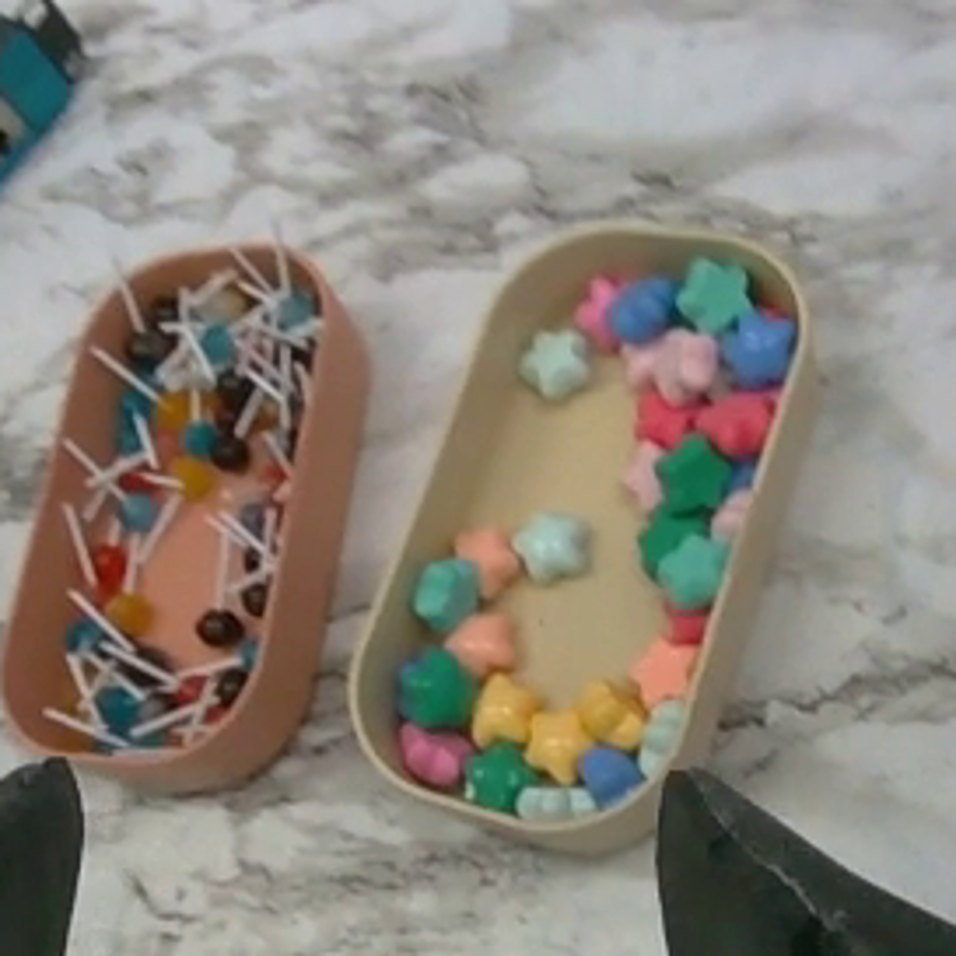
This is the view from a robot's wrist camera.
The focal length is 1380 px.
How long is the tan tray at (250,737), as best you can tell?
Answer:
19.5 cm
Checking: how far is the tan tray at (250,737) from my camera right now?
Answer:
42.9 cm
